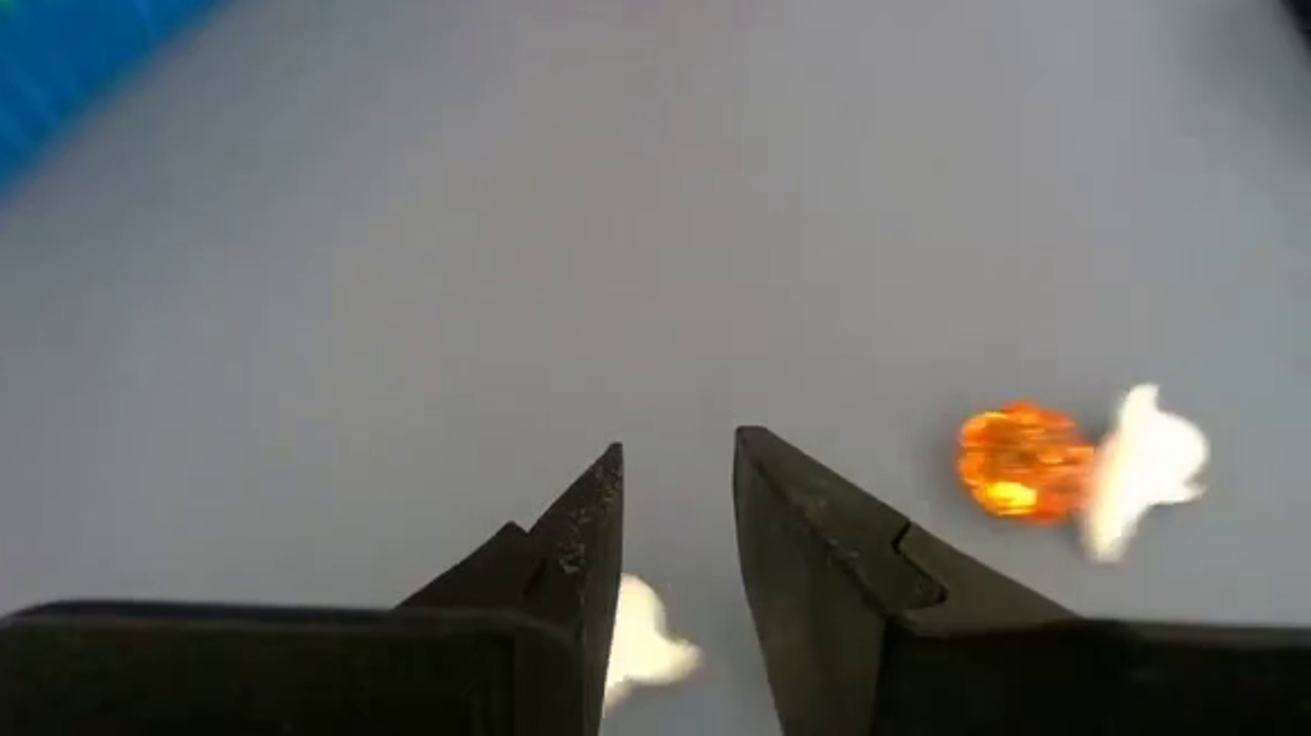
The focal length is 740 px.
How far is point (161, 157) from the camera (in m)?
0.157
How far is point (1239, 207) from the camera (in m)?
0.184
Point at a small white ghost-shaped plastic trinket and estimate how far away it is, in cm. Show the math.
Pixel: (1153, 456)
Edges: (1108, 560), (1177, 415)
Apparent size = √((1177 - 1108)² + (560 - 415)²) = 161 px
Real size ≈ 3.3 cm
Depth = focal length × real size / apparent size = 740 × 3.3 / 161 = 15.2 cm
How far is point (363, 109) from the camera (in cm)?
16.7
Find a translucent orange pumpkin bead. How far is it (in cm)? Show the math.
Pixel: (1026, 454)
Edges: (1014, 516), (1034, 407)
Apparent size = √((1034 - 1014)² + (516 - 407)²) = 111 px
Real size ≈ 2.3 cm
Depth = focal length × real size / apparent size = 740 × 2.3 / 111 = 15.3 cm
